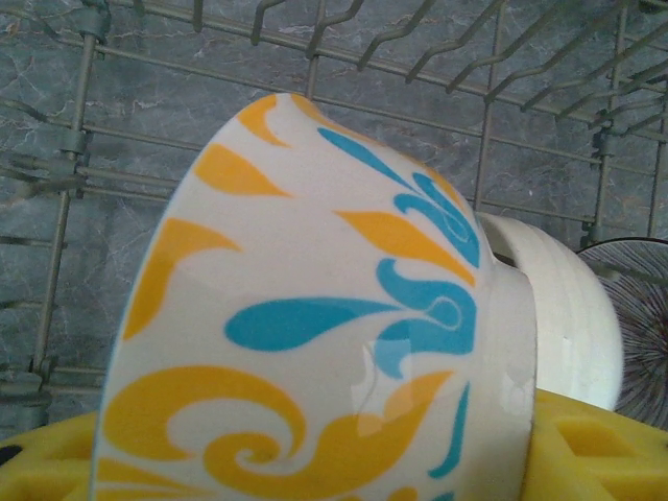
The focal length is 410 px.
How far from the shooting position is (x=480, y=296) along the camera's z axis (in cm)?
6.7

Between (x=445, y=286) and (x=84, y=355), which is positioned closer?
(x=445, y=286)

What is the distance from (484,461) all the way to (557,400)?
0.025 meters

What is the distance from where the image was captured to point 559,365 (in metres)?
0.129

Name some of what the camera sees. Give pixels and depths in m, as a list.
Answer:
- floral bowl (313, 334): 0.055 m

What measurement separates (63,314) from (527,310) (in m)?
0.238

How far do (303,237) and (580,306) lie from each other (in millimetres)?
121

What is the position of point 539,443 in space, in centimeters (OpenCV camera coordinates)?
(3.1, 3.1, 6.3)

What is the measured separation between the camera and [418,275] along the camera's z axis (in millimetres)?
62

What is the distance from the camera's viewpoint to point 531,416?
66mm

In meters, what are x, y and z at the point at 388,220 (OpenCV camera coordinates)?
(0.008, -0.004, 0.064)

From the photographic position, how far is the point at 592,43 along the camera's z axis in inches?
12.20

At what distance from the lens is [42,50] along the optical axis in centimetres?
22.1

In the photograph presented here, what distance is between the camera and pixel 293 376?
53 millimetres

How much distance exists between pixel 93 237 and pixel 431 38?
0.816 ft

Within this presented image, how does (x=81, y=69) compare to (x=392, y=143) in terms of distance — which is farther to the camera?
(x=392, y=143)

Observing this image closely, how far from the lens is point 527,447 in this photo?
0.064 meters

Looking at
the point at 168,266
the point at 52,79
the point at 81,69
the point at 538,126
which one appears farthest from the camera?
the point at 538,126
